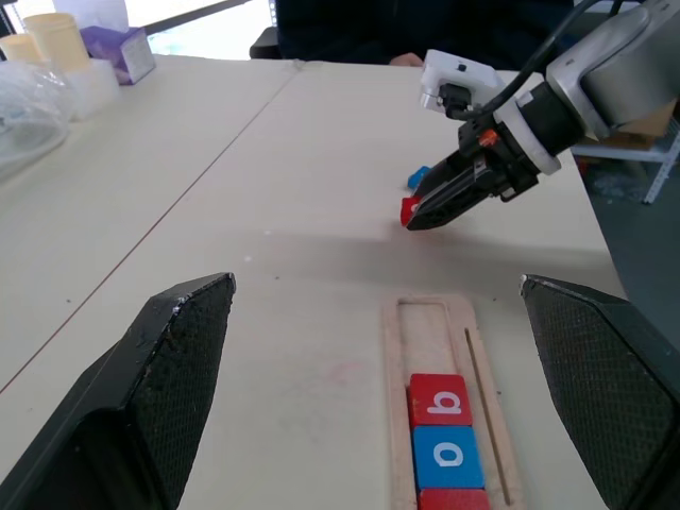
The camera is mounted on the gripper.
- closer one (point (315,483), point (128,65)): point (315,483)
- camera-nearest of point (429,479) and point (434,293): point (429,479)
- front-most of point (168,207), point (51,29): point (168,207)
- depth at point (71,50) (centimeters): 45.5
- distance between point (429,479) and point (51,29) (centimeters): 55.7
- Distance (point (71,50), point (315,483)) (centimeters): 51.5
